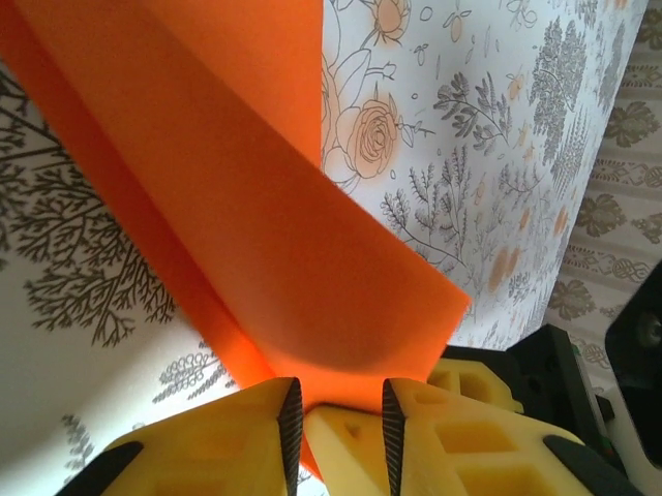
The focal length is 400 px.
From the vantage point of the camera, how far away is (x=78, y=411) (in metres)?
0.084

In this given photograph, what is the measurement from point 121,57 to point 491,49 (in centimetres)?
17.9

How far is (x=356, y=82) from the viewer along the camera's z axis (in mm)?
123

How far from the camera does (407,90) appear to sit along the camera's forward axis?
14.5 cm

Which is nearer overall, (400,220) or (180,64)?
(180,64)

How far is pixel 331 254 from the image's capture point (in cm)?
9.4

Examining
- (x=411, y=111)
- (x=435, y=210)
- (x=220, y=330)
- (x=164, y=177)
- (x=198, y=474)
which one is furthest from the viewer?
(x=435, y=210)

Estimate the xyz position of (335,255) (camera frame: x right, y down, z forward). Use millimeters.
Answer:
(0, 2, 94)

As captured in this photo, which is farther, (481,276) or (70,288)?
(481,276)

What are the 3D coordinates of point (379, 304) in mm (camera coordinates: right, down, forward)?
(11, 14, 101)

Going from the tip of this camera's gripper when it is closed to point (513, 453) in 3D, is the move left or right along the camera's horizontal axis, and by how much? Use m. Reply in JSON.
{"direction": "right", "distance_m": 0.025}

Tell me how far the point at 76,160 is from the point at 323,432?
95 millimetres

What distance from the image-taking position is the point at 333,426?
11.6cm

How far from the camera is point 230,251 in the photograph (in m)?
0.091

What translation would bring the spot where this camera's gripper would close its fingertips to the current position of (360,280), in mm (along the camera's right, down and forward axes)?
(4, -27, 4)

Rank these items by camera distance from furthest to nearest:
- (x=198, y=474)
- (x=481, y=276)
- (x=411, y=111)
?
(x=481, y=276) → (x=411, y=111) → (x=198, y=474)

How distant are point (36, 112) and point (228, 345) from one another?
0.222 feet

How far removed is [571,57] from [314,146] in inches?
11.73

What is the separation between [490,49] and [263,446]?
0.653 ft

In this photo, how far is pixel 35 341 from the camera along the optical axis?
0.073m

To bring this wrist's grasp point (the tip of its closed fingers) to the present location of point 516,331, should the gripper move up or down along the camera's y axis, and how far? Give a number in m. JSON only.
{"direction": "down", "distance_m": 0.061}

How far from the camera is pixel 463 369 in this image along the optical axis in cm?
13.6

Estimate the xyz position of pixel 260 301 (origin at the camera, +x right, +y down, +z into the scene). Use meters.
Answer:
(-0.018, 0.013, 0.098)

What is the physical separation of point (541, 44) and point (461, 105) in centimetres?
11.3

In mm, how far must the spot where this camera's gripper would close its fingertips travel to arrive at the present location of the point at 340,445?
29

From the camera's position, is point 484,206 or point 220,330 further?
point 484,206

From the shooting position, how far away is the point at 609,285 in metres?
0.604
